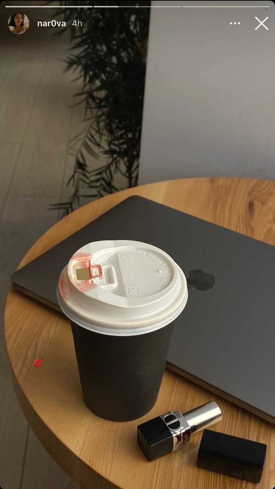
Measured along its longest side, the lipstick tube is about 7 centimetres.
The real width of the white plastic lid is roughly 9 centimetres.
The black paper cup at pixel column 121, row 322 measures 7 centimetres across.
